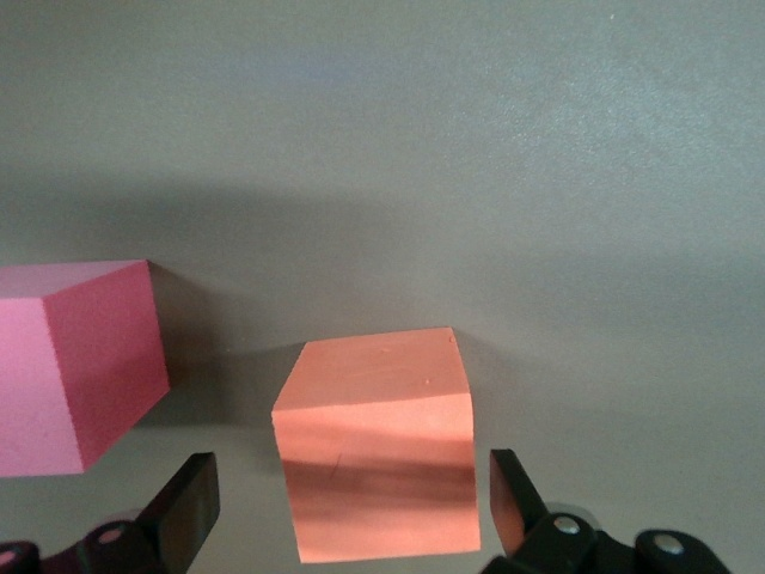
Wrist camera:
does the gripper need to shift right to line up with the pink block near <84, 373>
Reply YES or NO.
NO
